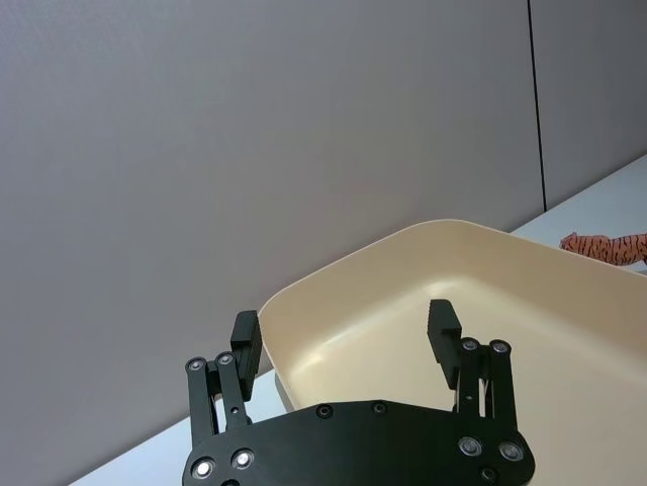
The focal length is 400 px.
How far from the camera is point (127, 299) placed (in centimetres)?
34.3

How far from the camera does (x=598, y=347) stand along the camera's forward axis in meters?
0.318

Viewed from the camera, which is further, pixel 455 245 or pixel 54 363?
pixel 455 245

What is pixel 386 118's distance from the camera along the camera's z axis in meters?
0.410

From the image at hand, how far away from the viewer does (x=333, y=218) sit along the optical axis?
16.29 inches

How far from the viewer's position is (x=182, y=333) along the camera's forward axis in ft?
1.226

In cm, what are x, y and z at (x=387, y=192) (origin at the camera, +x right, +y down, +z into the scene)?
(6.8, -4.8, 43.6)

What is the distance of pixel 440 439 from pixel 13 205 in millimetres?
326

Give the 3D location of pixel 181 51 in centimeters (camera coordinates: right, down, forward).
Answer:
(-11.4, -14.6, 31.2)

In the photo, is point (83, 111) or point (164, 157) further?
point (164, 157)

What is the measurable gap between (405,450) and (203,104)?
0.303 meters

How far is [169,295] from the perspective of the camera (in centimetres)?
35.9

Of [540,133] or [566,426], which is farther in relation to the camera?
[540,133]

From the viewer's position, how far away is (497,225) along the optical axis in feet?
1.732

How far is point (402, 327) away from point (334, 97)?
239 millimetres

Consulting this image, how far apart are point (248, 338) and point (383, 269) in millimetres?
290

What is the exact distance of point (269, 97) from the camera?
352 millimetres

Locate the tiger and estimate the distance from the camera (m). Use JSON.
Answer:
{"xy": [606, 247], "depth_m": 0.378}
